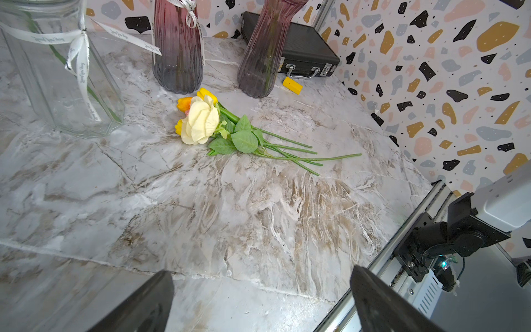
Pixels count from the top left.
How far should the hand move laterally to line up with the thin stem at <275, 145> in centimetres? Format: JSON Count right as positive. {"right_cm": 3.1}
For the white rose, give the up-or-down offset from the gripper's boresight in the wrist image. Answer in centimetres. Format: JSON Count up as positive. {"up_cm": 1.8}
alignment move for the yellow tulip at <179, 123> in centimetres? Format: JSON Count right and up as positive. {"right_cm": -14.8, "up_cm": 1.0}
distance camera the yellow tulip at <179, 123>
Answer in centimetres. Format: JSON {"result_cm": 33.5}
